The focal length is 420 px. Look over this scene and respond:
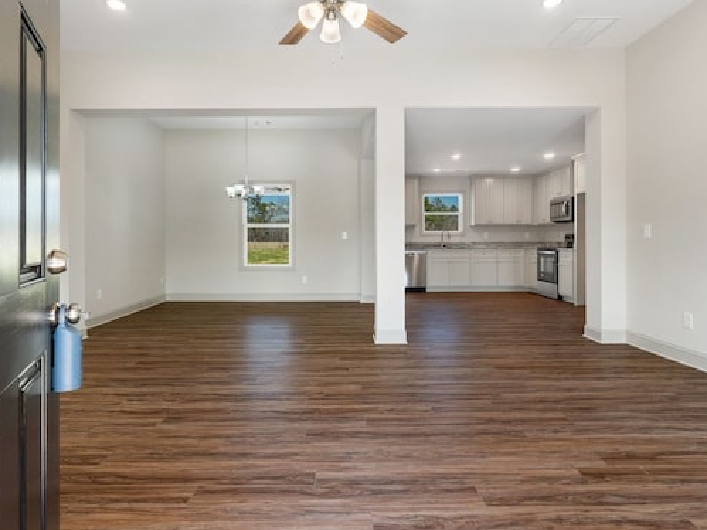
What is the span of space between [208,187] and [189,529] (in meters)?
6.10

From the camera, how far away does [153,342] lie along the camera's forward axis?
4218mm

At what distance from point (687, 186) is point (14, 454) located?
4.29 metres

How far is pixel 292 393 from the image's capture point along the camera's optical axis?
282cm

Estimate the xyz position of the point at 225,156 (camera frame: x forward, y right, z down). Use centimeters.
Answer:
(686, -211, -179)

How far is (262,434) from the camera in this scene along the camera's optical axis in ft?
7.33

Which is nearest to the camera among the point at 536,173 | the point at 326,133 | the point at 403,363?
the point at 403,363

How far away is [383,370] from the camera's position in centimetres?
331

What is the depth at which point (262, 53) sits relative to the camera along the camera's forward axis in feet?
12.9

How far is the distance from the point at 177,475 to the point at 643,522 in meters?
1.83

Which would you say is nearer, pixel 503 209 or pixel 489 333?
pixel 489 333

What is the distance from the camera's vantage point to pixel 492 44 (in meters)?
3.90

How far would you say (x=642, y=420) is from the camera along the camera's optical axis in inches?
95.8

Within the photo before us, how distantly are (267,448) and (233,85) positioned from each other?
3.29 meters

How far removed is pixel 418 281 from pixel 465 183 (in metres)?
2.36

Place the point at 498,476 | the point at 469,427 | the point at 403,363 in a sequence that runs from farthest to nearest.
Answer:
1. the point at 403,363
2. the point at 469,427
3. the point at 498,476

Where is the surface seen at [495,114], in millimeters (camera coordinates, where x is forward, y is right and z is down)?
(4300, 1439, -1542)

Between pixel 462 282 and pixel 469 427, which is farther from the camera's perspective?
pixel 462 282

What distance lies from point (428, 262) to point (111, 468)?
7139mm

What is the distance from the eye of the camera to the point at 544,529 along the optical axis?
1.54 metres

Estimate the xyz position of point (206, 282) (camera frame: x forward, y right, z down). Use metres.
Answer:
(6.99, -2.46, 0.29)

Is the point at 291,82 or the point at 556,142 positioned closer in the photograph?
the point at 291,82

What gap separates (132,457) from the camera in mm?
1994
